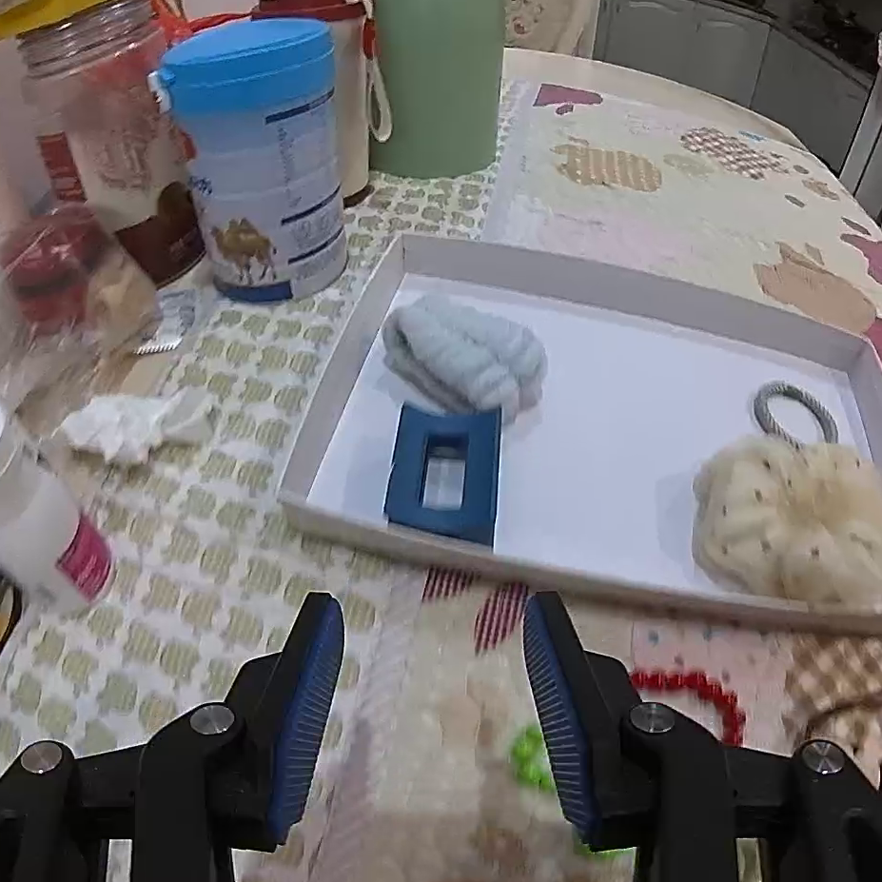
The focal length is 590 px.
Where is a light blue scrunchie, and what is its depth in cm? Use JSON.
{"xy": [469, 362], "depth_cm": 28.6}
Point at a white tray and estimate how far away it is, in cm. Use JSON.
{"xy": [625, 406], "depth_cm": 31.8}
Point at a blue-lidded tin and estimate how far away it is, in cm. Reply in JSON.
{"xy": [260, 163], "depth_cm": 28.8}
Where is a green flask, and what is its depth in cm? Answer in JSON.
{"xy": [431, 20], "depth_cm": 36.2}
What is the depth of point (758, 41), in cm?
221.3
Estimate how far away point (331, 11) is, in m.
0.298
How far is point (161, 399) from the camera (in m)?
0.295
